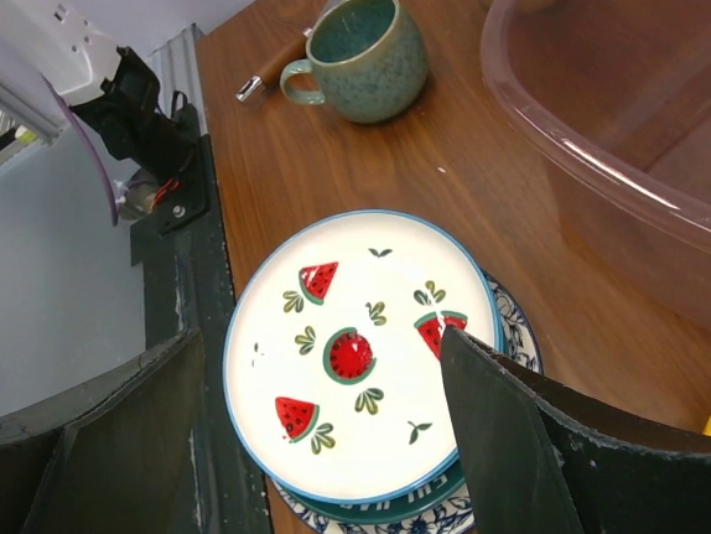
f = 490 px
### Determine the physical width of the teal mug at (366, 58). Measure in cm. Just the number.
11.9

### For this image, determine the depth of the teal mug at (366, 58). Measure in cm. Just the number.
41.4

### From this vantage point, how far off is the plate at (332, 374), in cm? Just the number.
34.8

### Work out how far the teal mug at (366, 58) is from the plate at (332, 374). Measure in cm. Just the number.
26.6

